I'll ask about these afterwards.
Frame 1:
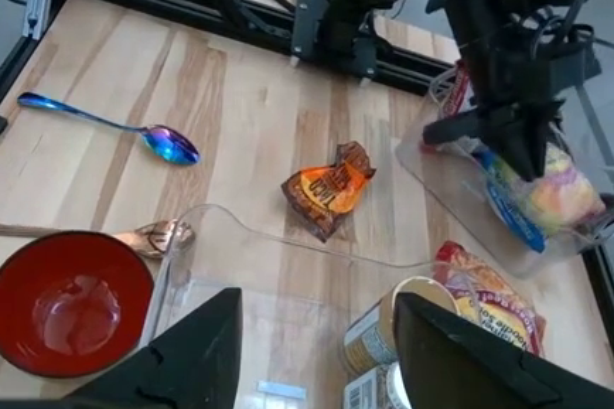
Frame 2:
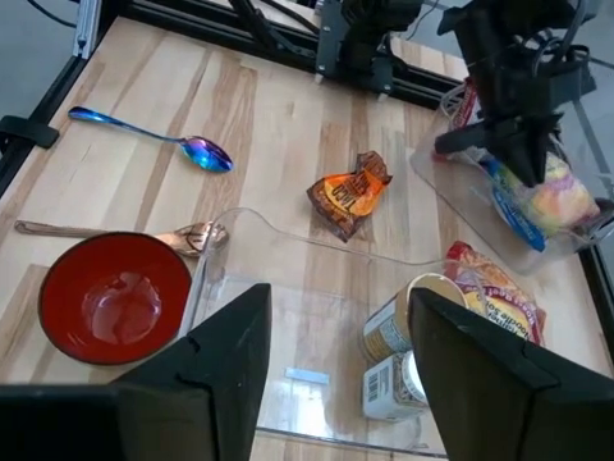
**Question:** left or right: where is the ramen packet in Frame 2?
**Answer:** right

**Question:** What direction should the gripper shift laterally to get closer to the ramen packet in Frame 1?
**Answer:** right

